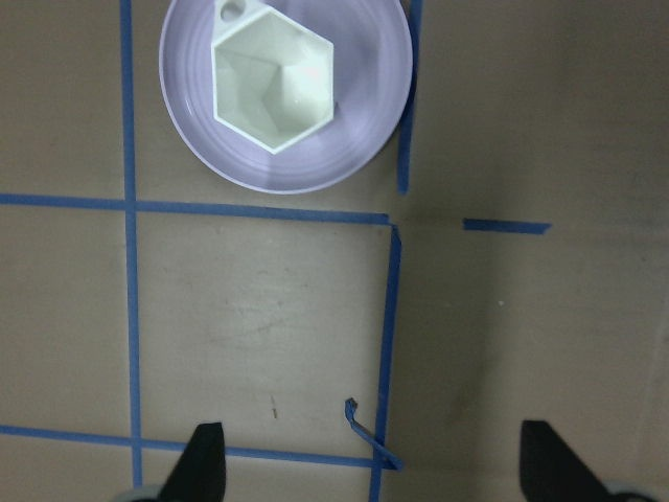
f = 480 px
Prompt: Do you have the plate in sight?
Response: yes

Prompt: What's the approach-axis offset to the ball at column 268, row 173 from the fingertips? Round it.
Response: I can't see the ball here.

